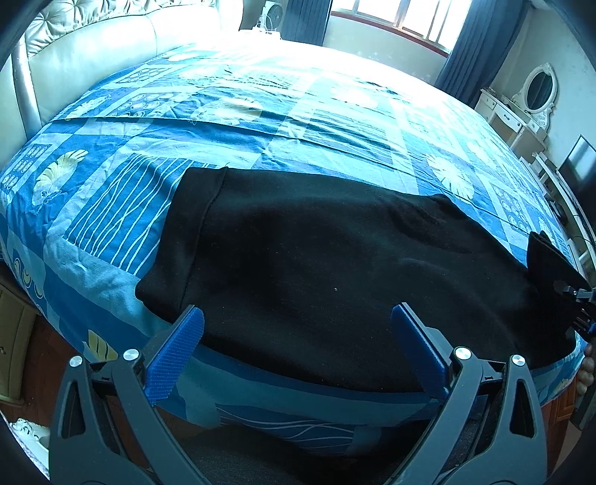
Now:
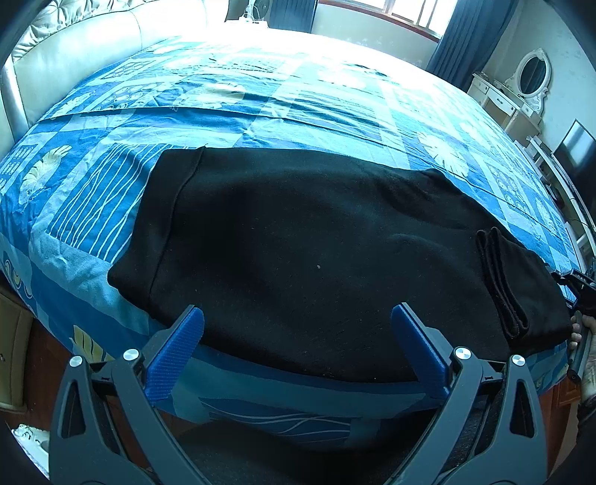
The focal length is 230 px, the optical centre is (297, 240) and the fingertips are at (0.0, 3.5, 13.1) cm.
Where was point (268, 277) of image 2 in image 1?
[291, 297]
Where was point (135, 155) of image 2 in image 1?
[155, 168]
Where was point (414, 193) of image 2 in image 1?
[423, 219]
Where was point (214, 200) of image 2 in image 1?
[240, 222]
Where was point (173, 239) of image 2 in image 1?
[200, 258]
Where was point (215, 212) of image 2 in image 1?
[241, 234]
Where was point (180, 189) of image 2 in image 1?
[206, 209]
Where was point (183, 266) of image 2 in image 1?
[211, 285]
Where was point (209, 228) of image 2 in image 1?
[236, 250]
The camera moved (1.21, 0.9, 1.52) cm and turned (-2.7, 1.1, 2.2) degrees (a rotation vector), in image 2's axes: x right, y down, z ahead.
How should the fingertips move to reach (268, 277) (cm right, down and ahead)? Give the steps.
Match in image 1: (291, 297)
Lens distortion: small
With the camera's turn undone = (291, 297) rotated by (2.7, -1.1, -2.2) degrees = (289, 286)
Parallax in x = 289 - 268 = 21 px
Pixels from centre = 289 - 297 = -8 px
Depth = (focal length · move right - pixels from centre · move ahead) / parallax = (230 · 1.21 - (-8) · 1.52) / 21 = (278.3 - (-12.16)) / 21 = 290.46 / 21 = 13.8 cm
Right of the camera = (x - centre x) · depth / focal length = (268 - 297) · 13.8 / 230 = -1.7 cm
Down from the camera = (y - centre y) · depth / focal length = (277 - 240) · 13.8 / 230 = 2.2 cm
From the fingertips = (right, down, depth) - fingertips = (-1.7, 2.2, 13.8) - (0.0, 3.5, 13.1) = (-1.7, -1.3, 0.7) cm
If I closed now, would that point be between the fingertips? maybe
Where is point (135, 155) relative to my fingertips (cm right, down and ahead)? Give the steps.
Match in image 1: (155, 168)
Lens distortion: too large to triangulate
Depth ≈ 20.7 cm
Right of the camera ≈ -19.1 cm
Down from the camera ≈ -10.0 cm
From the fingertips = (right, down, depth) - fingertips = (-19.1, -10.0, 20.7) - (0.0, 3.5, 13.1) = (-19.1, -13.5, 7.6) cm
If I closed now, would that point be between the fingertips? no
